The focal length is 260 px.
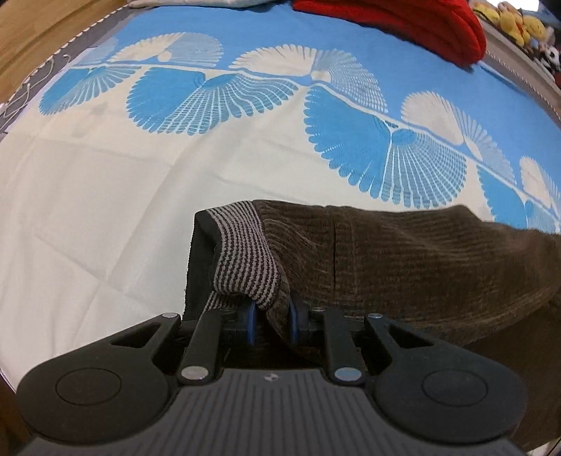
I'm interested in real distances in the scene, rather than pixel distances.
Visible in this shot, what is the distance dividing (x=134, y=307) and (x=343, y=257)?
0.19 metres

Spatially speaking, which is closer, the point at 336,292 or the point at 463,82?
the point at 336,292

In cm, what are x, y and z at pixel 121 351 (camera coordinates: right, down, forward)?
(-4.6, 3.5, 6.3)

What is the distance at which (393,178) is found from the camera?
0.30 metres

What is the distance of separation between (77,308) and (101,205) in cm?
12.1

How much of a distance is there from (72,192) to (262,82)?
1.049 ft

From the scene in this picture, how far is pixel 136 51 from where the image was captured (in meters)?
0.41

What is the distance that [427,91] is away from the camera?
0.40 m

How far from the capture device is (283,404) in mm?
50

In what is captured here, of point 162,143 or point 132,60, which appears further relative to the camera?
point 132,60

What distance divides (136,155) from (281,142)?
0.18 meters

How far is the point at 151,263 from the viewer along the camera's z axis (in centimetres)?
23.5

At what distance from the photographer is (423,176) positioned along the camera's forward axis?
305 millimetres

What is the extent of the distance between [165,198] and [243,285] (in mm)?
188

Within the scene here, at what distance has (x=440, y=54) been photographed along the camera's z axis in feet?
1.66

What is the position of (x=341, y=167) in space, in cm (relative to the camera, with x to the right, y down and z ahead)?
(8.1, -8.0, 29.6)

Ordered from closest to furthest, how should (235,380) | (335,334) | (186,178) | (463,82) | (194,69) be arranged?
(235,380) → (335,334) → (186,178) → (194,69) → (463,82)

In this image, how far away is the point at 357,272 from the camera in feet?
0.56

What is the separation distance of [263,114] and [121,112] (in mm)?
224

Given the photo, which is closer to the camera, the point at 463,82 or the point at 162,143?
the point at 162,143

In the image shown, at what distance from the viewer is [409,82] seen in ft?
1.33

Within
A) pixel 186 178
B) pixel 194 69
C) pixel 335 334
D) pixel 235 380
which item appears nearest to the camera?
pixel 235 380

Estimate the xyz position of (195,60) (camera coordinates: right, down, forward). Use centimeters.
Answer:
(-14.2, -32.1, 38.3)
